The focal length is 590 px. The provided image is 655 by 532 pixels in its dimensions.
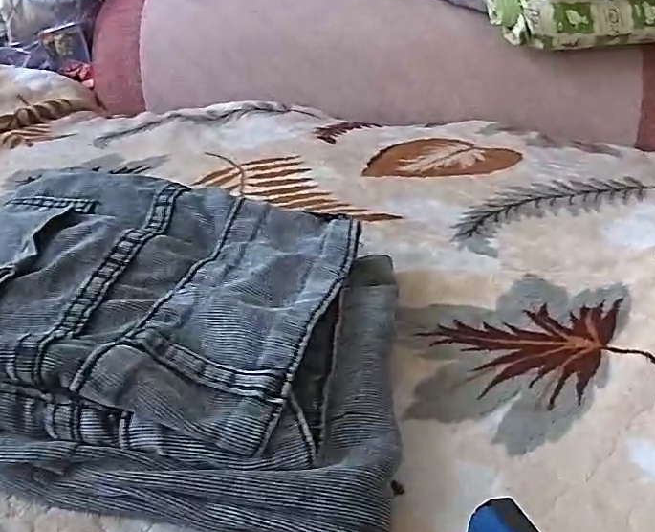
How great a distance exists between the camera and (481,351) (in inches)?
11.21

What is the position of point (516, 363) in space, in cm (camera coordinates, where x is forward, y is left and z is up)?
(27.7, -9.4, -4.5)

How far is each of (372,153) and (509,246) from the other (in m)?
0.181

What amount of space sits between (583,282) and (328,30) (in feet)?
1.423

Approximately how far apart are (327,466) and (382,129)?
0.459 m

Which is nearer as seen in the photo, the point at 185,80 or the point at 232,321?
the point at 232,321

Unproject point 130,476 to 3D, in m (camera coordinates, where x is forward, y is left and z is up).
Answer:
(0.180, 0.065, -0.070)

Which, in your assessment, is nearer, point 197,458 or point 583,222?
point 197,458

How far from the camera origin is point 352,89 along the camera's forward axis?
25.75 inches

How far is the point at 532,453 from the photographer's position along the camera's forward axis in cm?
22.5

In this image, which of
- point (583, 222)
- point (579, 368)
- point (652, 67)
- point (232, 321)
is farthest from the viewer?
point (652, 67)

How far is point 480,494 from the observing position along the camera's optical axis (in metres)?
0.206

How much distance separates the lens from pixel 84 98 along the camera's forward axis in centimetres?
69.9

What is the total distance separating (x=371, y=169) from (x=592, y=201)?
0.185 metres

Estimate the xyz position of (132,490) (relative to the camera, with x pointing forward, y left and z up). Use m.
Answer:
(0.179, 0.064, -0.075)

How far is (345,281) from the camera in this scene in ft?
0.930

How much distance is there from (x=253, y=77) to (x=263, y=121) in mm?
105

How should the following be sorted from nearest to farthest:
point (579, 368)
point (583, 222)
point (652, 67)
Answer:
point (579, 368) < point (583, 222) < point (652, 67)

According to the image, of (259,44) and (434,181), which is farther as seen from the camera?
(259,44)

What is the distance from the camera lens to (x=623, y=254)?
0.364 m

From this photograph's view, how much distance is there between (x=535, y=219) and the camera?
41.1cm

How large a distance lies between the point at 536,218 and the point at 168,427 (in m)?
0.321

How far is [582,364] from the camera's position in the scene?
0.273 metres
